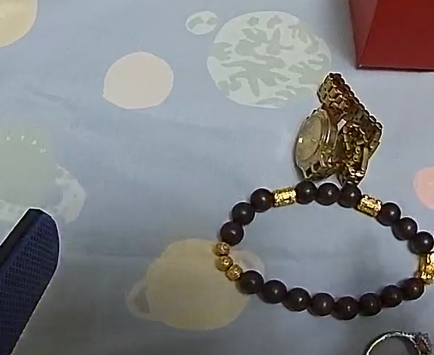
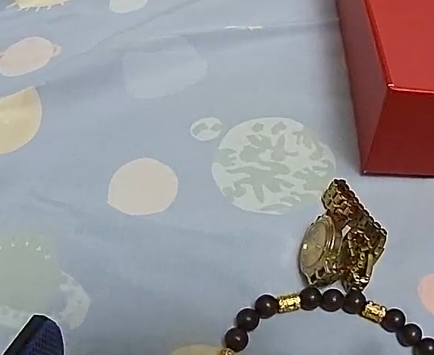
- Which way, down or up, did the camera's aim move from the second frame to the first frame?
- down
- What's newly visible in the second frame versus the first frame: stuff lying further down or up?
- up
